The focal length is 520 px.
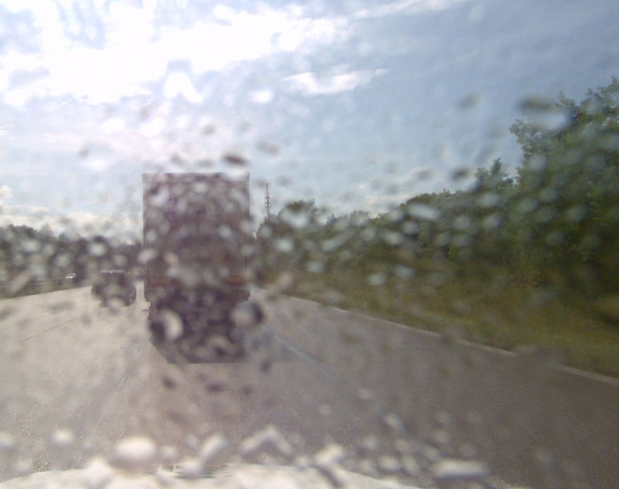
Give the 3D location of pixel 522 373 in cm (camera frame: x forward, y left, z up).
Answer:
(821, -282, -181)

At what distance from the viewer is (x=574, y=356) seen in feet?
32.0

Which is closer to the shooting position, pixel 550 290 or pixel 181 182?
pixel 181 182

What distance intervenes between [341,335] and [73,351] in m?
6.04

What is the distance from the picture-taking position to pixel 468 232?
1084 inches

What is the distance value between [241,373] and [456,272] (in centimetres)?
2293

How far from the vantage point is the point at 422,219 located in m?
37.7

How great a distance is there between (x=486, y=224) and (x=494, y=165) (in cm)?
707

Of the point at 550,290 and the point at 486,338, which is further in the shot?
the point at 550,290

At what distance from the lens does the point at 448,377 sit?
7.80 meters

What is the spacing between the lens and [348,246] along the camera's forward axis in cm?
5043

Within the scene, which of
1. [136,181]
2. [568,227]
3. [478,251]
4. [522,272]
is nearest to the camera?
[136,181]

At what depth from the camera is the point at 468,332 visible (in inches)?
504

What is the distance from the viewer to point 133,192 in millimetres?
11971

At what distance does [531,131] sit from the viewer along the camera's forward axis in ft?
83.1

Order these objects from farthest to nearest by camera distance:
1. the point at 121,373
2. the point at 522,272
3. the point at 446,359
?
1. the point at 522,272
2. the point at 446,359
3. the point at 121,373

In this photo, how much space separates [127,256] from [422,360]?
21.9 feet

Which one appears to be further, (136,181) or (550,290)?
(550,290)

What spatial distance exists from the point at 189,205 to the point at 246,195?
137 cm

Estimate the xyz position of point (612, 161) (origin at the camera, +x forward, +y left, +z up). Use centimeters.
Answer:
(1938, -901, 252)

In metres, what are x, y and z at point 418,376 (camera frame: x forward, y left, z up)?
(7.76, -1.39, -1.81)

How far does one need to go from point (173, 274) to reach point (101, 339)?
2.28 metres

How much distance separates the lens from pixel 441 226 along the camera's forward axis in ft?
102
